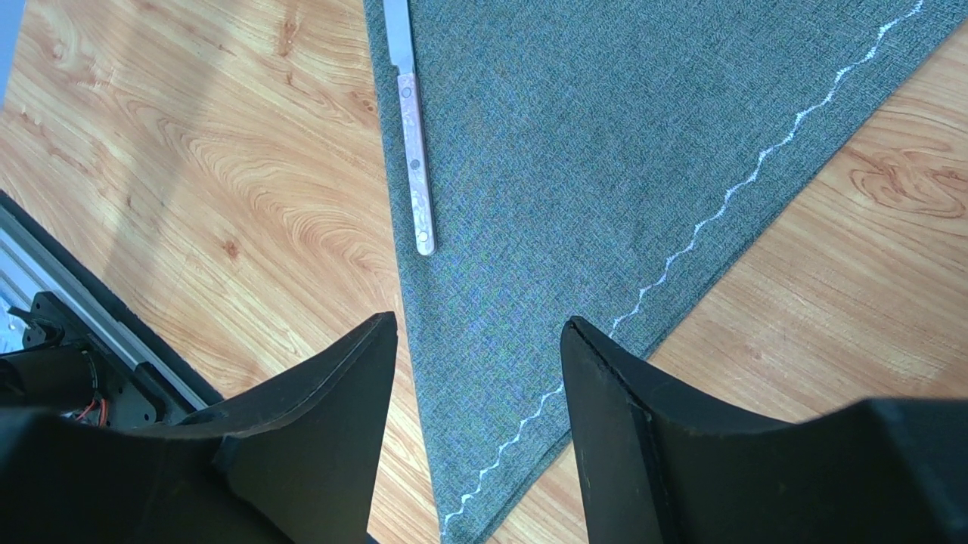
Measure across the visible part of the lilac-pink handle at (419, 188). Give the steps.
Real size ≈ 11.6 cm
Edge pixels: (406, 74), (427, 255)
Size in the image = √((427 - 406)² + (255 - 74)²) = 182 px
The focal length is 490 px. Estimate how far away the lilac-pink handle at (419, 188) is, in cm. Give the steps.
Depth = focal length · real size / size in the image = 490 · 11.6 / 182 = 31.2 cm
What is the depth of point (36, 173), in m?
0.488
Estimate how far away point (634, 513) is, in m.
0.078
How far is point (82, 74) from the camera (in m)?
0.447
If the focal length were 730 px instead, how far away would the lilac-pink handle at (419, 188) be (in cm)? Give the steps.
Depth = focal length · real size / size in the image = 730 · 11.6 / 182 = 46.5 cm
